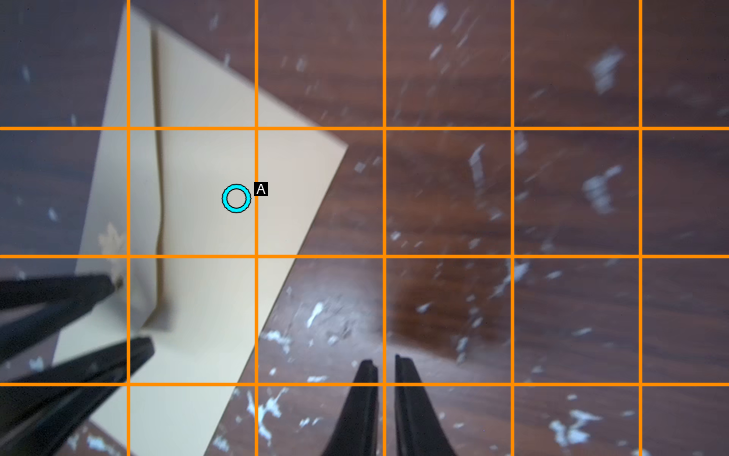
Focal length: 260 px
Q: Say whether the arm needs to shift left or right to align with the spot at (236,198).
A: Should be left.
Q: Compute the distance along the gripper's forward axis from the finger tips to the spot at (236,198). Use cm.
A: The spot at (236,198): 6.2 cm.
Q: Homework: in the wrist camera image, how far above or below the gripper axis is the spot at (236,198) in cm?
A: 4.2 cm up in the wrist view.
